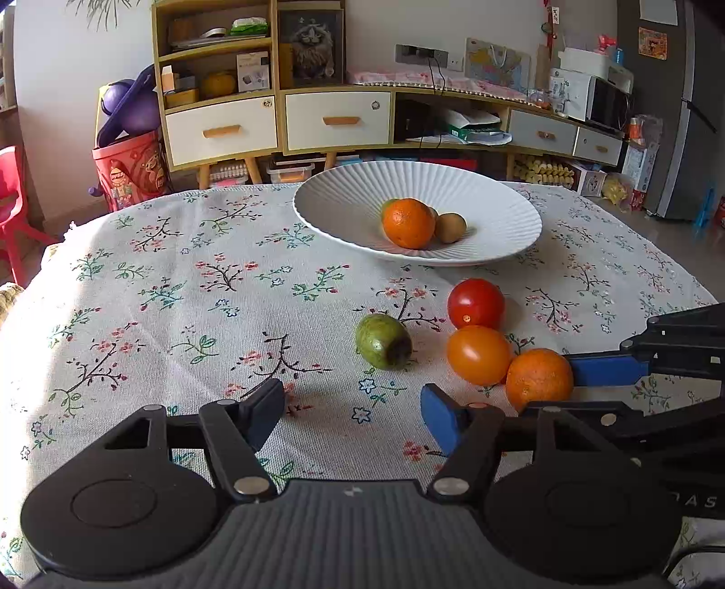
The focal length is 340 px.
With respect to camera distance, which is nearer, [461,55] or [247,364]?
[247,364]

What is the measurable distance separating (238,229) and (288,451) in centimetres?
22.7

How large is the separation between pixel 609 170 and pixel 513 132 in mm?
856

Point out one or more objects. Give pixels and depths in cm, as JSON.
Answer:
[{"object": "red bucket", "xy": [129, 170], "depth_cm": 86.4}, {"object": "mandarin", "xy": [539, 381], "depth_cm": 13.4}, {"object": "red tomato", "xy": [476, 304], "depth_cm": 18.5}, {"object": "white ribbed plate", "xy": [345, 200], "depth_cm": 30.0}, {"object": "green fruit", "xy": [383, 340], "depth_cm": 16.5}, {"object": "orange tomato", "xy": [478, 356], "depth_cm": 16.1}]

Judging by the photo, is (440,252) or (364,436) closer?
(364,436)

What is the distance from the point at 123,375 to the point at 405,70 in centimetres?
146.5

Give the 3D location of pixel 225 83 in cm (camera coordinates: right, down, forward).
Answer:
(-43.3, -77.3, 90.3)

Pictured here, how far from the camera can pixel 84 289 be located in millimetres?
218

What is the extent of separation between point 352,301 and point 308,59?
1.236 meters

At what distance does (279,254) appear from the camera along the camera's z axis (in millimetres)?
268

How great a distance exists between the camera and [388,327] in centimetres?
16.9

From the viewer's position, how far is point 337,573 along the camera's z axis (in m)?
0.039

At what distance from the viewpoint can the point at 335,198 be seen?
294 millimetres

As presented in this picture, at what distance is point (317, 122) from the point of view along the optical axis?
978mm

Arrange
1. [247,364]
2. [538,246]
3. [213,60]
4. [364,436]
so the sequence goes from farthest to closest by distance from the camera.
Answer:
[213,60] > [538,246] > [247,364] > [364,436]

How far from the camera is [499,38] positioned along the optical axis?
1097 millimetres

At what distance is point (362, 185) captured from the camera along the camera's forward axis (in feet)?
1.051

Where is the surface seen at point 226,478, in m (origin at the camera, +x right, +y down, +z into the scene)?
(-0.027, 0.036, 0.062)
